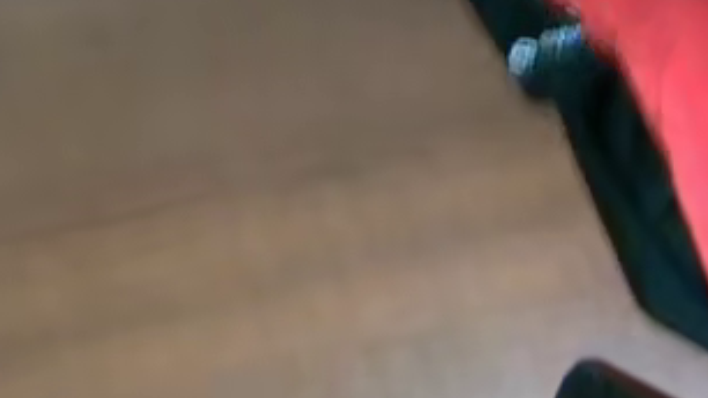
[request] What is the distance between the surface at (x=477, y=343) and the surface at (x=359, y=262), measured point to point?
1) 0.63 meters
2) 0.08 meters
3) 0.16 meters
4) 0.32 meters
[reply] 2)
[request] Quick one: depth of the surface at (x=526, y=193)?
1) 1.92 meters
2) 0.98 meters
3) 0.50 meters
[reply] 3)
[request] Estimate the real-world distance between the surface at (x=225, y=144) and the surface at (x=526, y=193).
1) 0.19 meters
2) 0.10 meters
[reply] 1)
